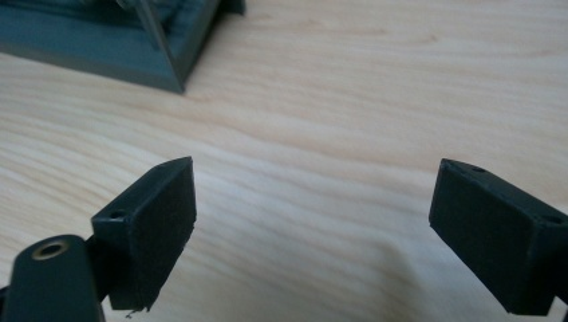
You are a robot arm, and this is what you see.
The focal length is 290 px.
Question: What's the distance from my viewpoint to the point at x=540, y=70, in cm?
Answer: 16.9 cm

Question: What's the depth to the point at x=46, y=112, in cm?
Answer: 17.4 cm

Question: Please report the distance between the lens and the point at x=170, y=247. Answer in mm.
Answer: 75 mm

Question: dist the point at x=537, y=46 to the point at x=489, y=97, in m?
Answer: 0.063 m

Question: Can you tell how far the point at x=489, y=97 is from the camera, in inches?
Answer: 6.3 in

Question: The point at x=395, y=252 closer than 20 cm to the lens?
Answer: Yep

